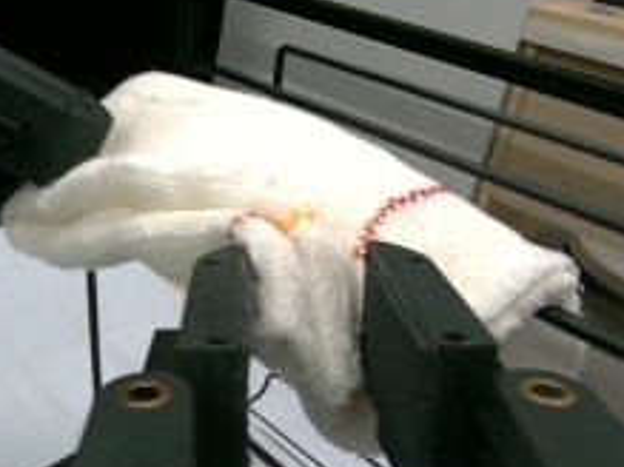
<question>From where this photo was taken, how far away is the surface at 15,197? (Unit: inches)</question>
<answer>About 6.5 in</answer>
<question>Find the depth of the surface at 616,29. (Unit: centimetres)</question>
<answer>About 118.6 cm</answer>
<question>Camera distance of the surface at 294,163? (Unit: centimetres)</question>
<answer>About 13.7 cm</answer>
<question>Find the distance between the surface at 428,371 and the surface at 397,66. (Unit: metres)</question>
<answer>About 1.461 m</answer>
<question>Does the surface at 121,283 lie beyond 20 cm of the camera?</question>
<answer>Yep</answer>
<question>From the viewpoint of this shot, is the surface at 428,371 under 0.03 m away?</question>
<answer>Nope</answer>
